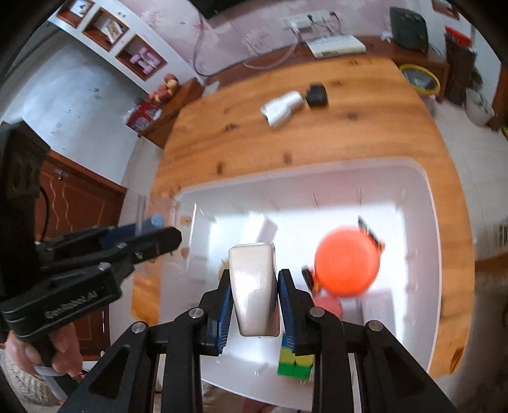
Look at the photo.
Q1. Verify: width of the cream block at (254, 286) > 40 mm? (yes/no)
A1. no

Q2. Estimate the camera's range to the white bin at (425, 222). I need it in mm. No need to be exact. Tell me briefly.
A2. 134 mm.

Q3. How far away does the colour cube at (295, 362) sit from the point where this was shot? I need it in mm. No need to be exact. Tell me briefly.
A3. 159 mm or so.

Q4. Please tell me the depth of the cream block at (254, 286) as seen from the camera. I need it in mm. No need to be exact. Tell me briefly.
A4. 97 mm from the camera.

